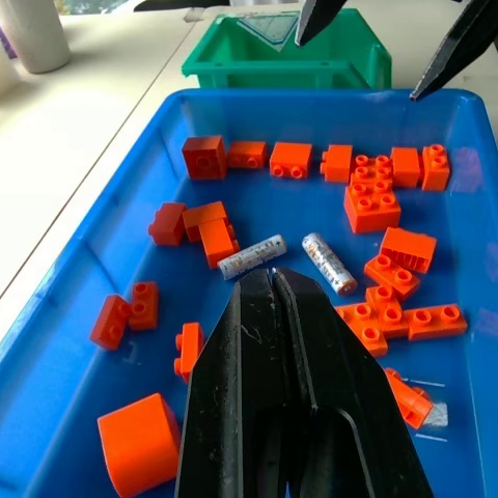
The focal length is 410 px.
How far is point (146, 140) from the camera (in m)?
0.29
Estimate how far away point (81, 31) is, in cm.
69.3
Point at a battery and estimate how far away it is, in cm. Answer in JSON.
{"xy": [314, 246], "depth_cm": 26.4}
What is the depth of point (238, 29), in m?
0.43
